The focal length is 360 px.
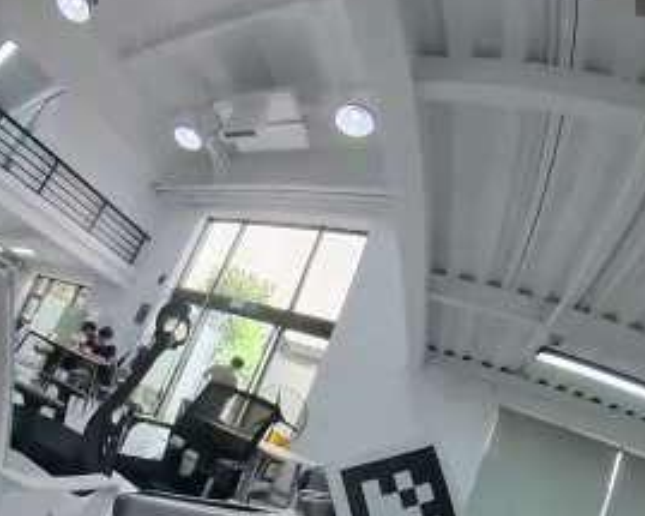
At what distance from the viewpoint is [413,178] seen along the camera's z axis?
79.49 inches

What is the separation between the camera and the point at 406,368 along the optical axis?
422.0 centimetres

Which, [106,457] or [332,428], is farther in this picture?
[332,428]

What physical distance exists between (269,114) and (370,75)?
146.90 inches

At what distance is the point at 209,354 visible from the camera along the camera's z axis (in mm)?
4824

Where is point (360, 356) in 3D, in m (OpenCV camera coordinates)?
(0.490, 1.157, 4.357)

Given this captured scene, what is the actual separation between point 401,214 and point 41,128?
5.182 metres

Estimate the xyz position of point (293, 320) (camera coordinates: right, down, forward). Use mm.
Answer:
(-370, 827, 4874)

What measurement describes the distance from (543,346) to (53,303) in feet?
21.356

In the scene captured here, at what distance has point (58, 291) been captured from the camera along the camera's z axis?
16.632ft

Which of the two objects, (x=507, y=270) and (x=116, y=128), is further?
(x=116, y=128)

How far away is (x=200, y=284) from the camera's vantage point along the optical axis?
538.8cm

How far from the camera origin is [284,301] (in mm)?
5028

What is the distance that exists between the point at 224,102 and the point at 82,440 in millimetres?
5034

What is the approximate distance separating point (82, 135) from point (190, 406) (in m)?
5.213

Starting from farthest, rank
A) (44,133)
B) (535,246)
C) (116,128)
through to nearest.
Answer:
(116,128)
(44,133)
(535,246)

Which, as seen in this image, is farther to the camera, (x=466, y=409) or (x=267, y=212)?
(x=267, y=212)

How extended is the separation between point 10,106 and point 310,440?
6261 mm

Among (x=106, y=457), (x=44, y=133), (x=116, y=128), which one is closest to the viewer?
(x=106, y=457)

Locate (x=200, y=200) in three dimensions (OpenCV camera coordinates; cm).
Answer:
(-195.7, -101.3, 588.6)

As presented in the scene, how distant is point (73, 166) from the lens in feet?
15.683

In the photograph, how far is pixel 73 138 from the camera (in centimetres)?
481.0

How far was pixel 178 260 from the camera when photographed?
5473 mm
